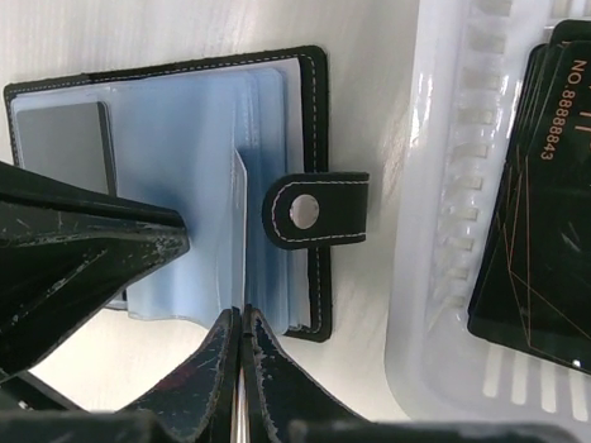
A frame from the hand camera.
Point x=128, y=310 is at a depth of 217 millimeters.
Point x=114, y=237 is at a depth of 160 millimeters.
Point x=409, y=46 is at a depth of 155 millimeters.
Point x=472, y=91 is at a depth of 150 millimeters.
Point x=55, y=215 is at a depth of 146 millimeters.
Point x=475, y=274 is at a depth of 157 millimeters.
